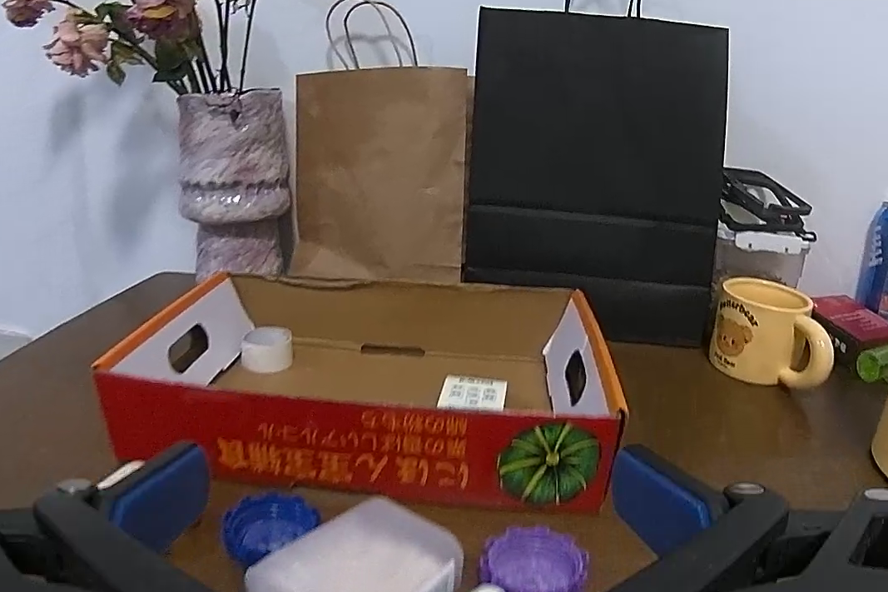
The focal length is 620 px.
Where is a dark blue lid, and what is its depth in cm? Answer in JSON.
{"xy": [260, 525], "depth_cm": 31.0}
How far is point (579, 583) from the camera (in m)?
0.27
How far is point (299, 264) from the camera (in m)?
0.73
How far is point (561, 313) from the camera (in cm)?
54.7
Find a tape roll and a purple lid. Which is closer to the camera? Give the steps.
Tape roll: at (265, 349), depth ≈ 52.2 cm
Purple lid: at (538, 567), depth ≈ 28.2 cm
Compare the depths: 28.2 < 52.2
Closer: purple lid
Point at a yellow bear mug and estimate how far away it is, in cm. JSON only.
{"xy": [765, 323], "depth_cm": 49.8}
